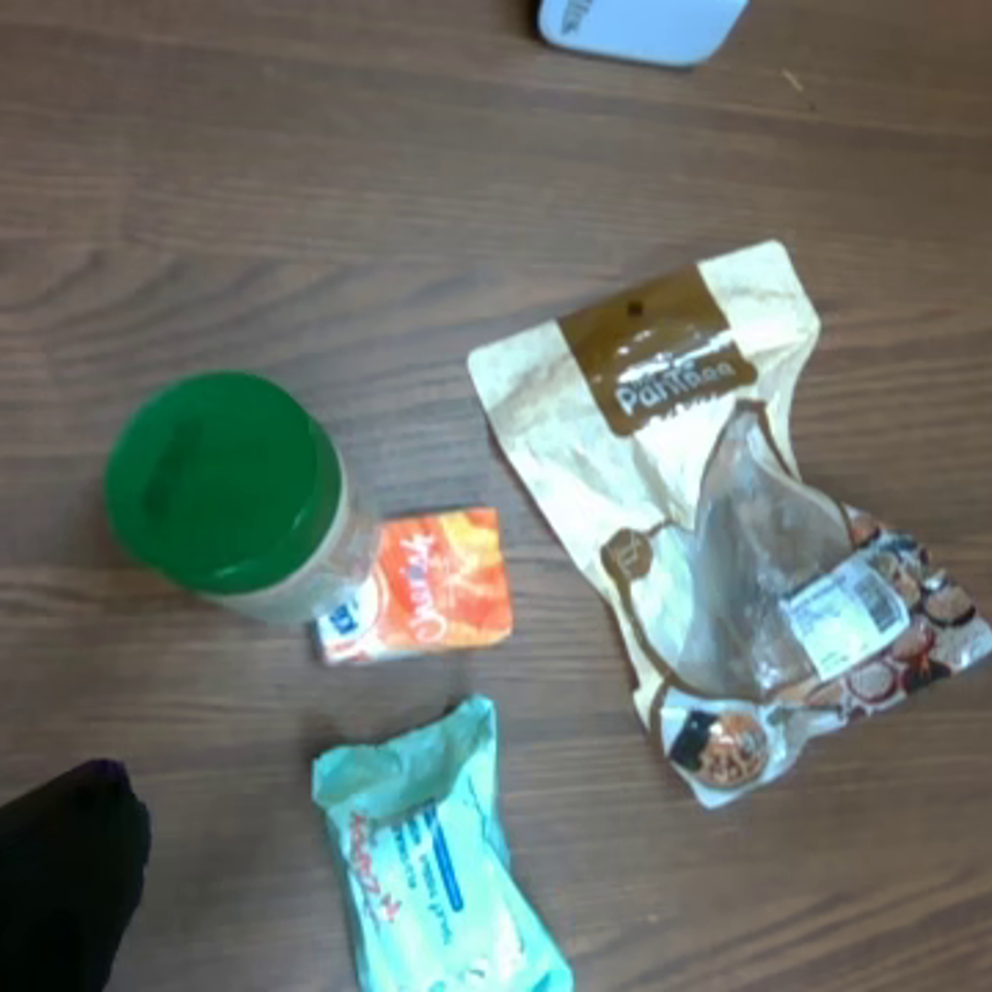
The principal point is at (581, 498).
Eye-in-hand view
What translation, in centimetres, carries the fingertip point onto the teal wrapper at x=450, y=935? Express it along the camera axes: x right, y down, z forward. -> -4.7, 13.0, 23.9
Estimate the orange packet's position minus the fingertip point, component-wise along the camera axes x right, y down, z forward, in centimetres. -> -5.5, 0.7, 24.8
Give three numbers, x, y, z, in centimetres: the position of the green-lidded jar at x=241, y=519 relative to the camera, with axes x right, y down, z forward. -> -10.0, 0.6, 26.5
